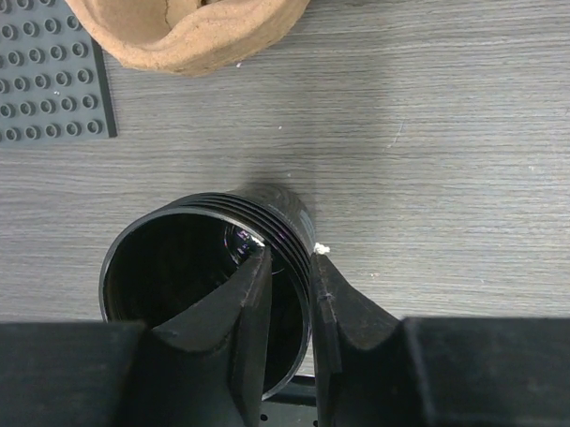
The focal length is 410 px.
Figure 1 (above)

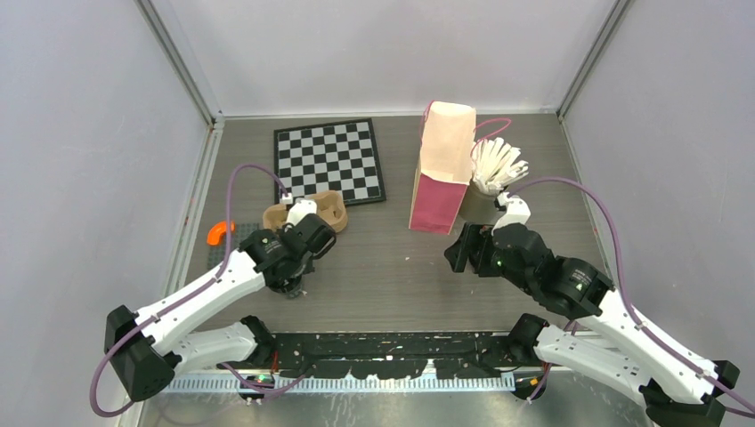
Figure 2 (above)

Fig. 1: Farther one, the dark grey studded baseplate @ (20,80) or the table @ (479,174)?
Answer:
The dark grey studded baseplate.
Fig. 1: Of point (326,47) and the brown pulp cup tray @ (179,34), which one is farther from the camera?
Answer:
Point (326,47).
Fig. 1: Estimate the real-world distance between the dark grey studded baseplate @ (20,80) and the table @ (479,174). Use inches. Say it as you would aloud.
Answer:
Twelve inches.
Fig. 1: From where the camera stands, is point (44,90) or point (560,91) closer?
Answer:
Point (560,91).
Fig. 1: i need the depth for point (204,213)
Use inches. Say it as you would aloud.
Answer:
Six inches.
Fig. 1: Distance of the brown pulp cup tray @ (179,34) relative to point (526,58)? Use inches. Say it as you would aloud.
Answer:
Seven inches.
